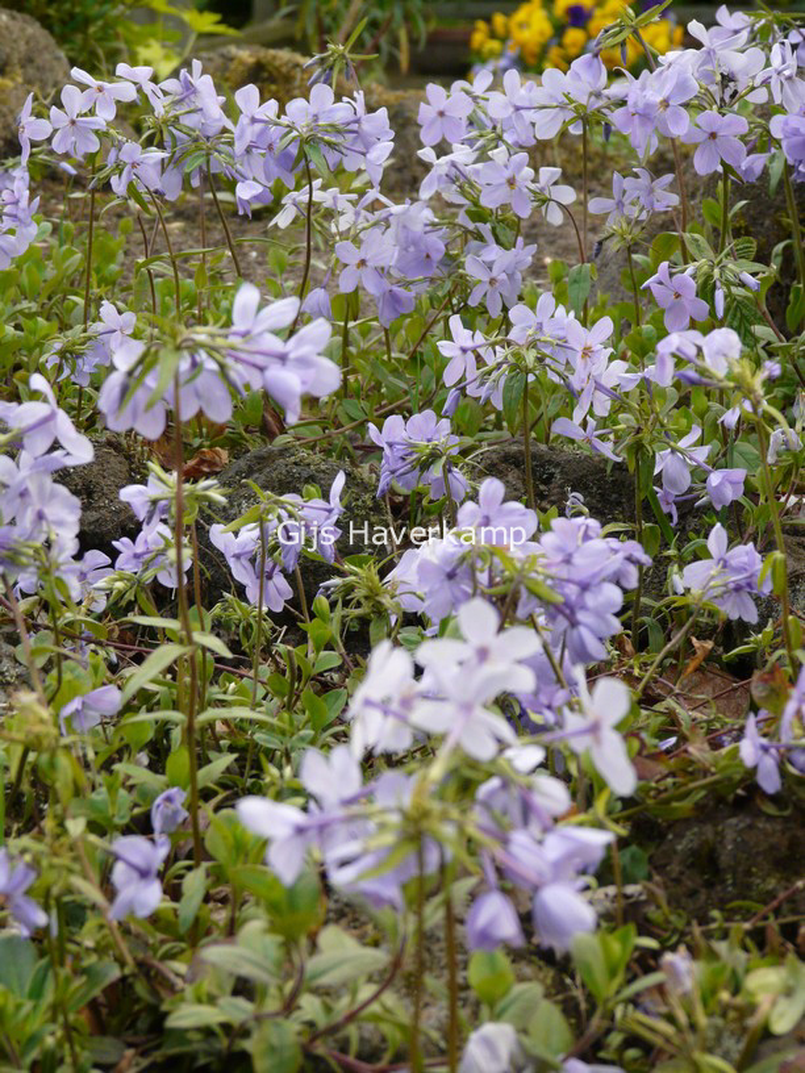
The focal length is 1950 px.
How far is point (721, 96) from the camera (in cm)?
112.3
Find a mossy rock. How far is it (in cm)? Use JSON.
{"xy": [284, 483], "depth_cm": 113.8}
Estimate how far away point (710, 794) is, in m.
0.822
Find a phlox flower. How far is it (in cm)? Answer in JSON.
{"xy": [729, 576], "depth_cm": 89.7}
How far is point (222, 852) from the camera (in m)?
0.785
